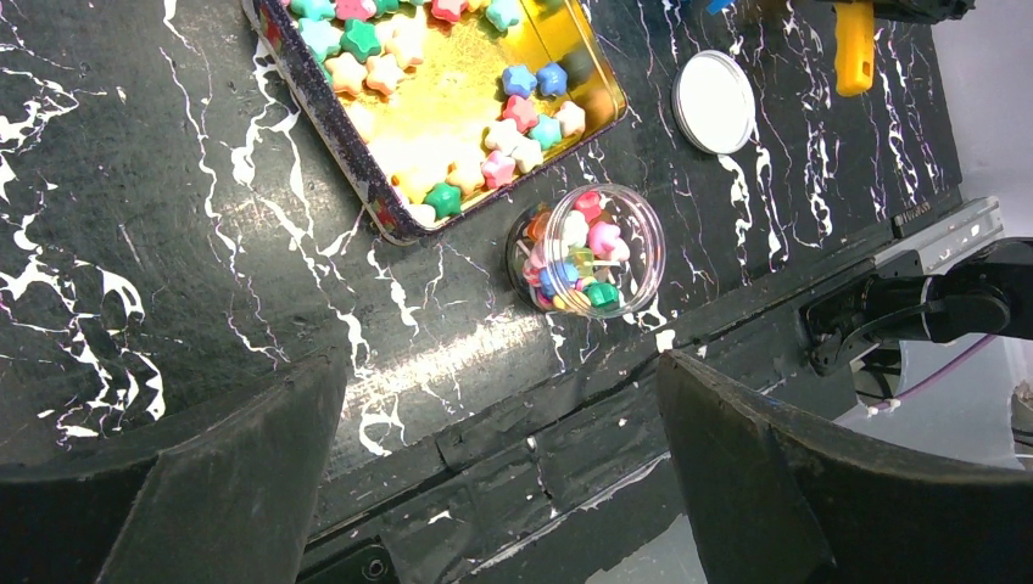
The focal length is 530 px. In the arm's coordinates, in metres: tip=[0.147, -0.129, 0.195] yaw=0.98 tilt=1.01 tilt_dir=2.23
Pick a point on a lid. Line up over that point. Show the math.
Lid: pixel (715, 108)
Going straight down, the gripper lands at: (363, 340)
Gap right in the picture ~ 0.287 m
Gap up in the picture ~ 0.192 m
Picture right, in the arm's axes = (cos(yaw), sin(yaw)) = (cos(0.98), sin(0.98)) = (0.557, 0.830)
Picture up, in the arm's axes = (-sin(yaw), cos(yaw)) = (-0.830, 0.557)
Move = gap right * picture right + gap up * picture up = 0.287 * (0.557, 0.830) + 0.192 * (-0.830, 0.557) = (0.000, 0.345) m
Goal = tip + move = (0.147, -0.129) + (0.000, 0.345) = (0.147, 0.216) m
Distance to move = sqrt(0.000**2 + 0.345**2) = 0.345 m
Lined up already (within 0.02 m)? 0.345 >= 0.02, so no
